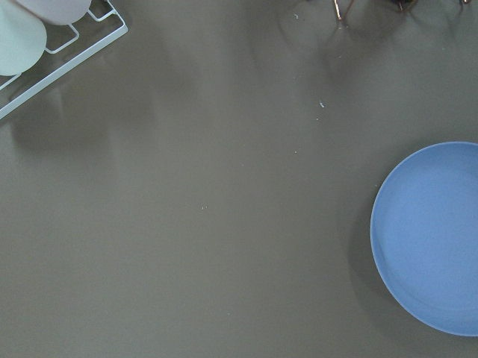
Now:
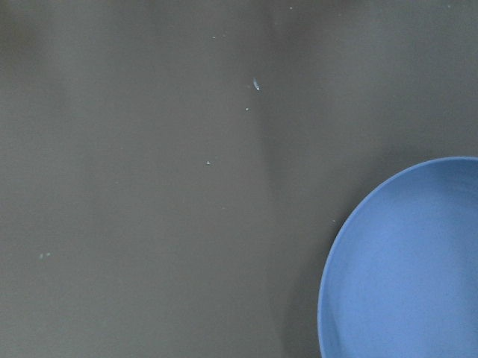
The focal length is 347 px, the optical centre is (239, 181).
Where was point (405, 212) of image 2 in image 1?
[422, 179]
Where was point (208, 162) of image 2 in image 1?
[296, 152]
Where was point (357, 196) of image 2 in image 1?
[390, 169]
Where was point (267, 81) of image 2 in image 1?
[328, 101]
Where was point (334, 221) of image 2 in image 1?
[376, 185]
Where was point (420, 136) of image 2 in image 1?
[429, 130]
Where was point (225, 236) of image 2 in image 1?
[308, 196]
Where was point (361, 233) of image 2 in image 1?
[394, 192]
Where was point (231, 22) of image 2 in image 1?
[304, 67]
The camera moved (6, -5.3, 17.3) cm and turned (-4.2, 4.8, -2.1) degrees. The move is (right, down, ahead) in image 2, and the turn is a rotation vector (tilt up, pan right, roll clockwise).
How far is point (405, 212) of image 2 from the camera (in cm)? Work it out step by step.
Same point in image 1: (422, 179)
Lens distortion: small
Without the rotation = (422, 179) rotated by (4.2, -4.8, 2.1) degrees = (387, 160)
Shift in y = 160 − 212 = -52 px
Pixels from centre = 160 − 181 = -21 px
Depth = (focal length × move down − pixels from centre × move ahead) ÷ shift = (347 × (-5.3) − (-21) × 17.3) ÷ (-52) = (-1839.1 − (-363.3)) ÷ (-52) = -1475.8 ÷ (-52) = 28.4 cm
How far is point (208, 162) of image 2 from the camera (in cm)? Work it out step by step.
Same point in image 1: (296, 152)
Lens distortion: small
Without the rotation = (296, 152) rotated by (4.2, -4.8, 2.1) degrees = (268, 128)
Shift in x = 268 − 208 = 60 px
Pixels from centre = 268 − 239 = 29 px
Depth = (focal length × move right − pixels from centre × move ahead) ÷ shift = (347 × 6 − 29 × 17.3) ÷ 60 = (2082 − 501.7) ÷ 60 = 1580.3 ÷ 60 = 26.3 cm
